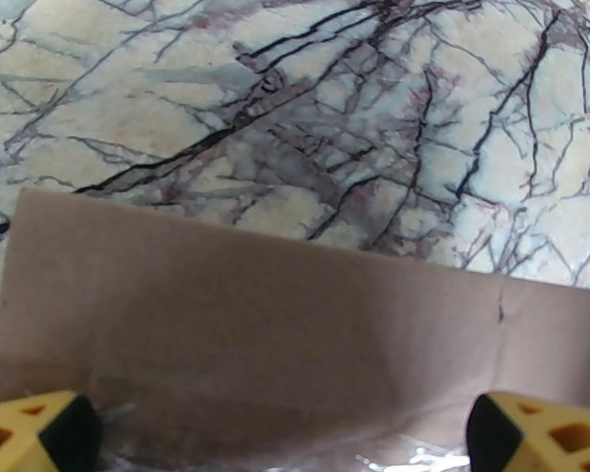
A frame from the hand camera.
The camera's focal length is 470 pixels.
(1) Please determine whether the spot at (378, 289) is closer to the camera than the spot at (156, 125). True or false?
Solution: True
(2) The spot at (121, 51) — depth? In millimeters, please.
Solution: About 257 millimetres
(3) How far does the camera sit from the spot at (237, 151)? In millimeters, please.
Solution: About 273 millimetres
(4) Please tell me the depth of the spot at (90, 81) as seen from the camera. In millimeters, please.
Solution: About 251 millimetres
